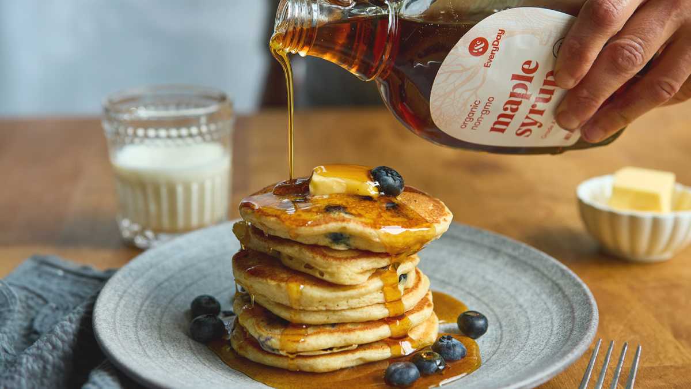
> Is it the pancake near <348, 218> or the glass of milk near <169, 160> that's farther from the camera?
glass of milk
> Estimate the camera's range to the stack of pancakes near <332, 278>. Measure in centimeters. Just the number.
52.8
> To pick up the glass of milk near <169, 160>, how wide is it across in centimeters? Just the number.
8.1
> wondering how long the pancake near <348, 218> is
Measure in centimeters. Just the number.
10.1
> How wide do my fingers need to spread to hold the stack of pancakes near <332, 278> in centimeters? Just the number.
11.0
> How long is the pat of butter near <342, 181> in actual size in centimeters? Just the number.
3.3
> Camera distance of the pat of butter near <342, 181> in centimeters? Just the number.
55.2
